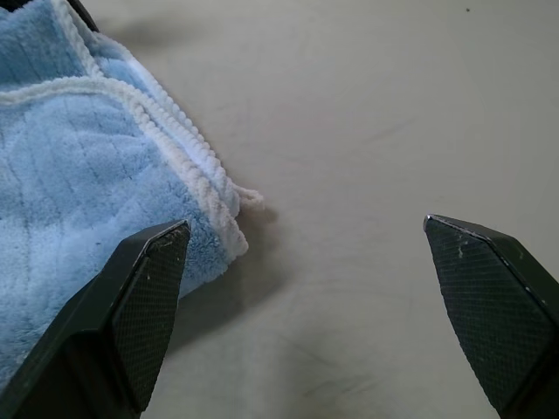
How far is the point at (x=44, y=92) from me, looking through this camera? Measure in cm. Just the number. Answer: 17.5
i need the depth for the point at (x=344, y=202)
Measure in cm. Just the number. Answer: 17.0
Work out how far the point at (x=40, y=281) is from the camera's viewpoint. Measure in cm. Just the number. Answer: 11.4
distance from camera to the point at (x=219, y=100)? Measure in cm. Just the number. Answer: 22.5
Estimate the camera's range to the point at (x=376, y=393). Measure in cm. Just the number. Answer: 11.7
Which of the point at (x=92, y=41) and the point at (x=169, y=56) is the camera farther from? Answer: point at (x=169, y=56)
